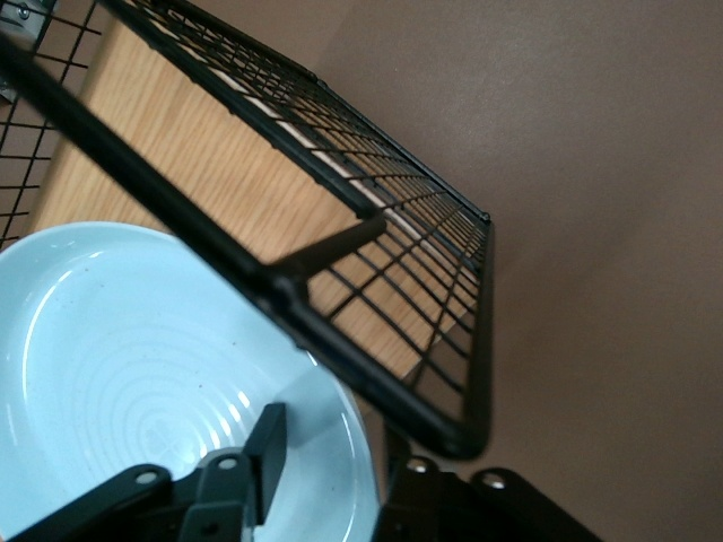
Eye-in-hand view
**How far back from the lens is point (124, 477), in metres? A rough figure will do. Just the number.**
0.11

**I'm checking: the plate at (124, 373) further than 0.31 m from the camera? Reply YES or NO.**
NO.

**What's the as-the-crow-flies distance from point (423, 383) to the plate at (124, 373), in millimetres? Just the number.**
207

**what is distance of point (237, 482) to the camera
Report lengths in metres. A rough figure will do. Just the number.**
0.11

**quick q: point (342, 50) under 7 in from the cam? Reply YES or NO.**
NO.

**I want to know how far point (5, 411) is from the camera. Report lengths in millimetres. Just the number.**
189

